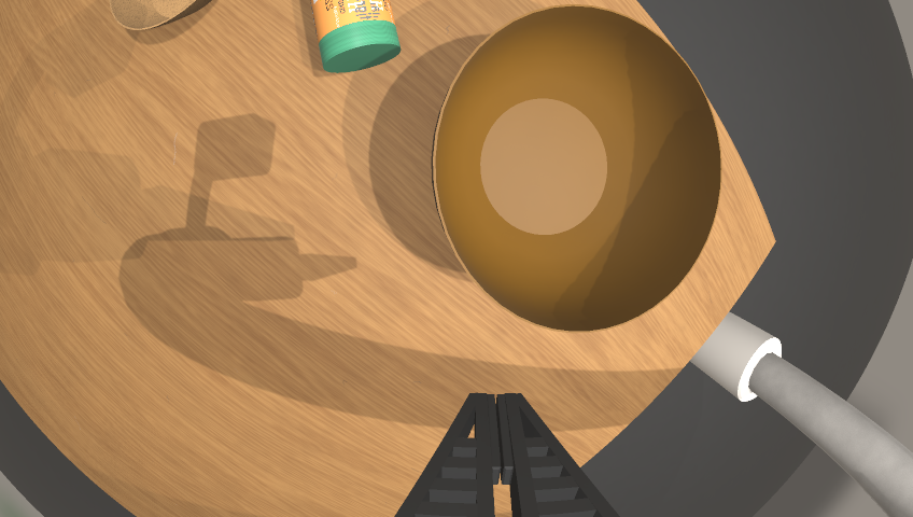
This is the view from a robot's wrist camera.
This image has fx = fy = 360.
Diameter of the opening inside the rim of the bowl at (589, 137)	17 centimeters
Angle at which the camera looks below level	73 deg
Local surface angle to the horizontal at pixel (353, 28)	0 deg
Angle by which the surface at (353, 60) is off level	90 deg
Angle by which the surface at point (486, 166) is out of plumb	88 deg
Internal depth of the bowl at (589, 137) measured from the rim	8 centimeters
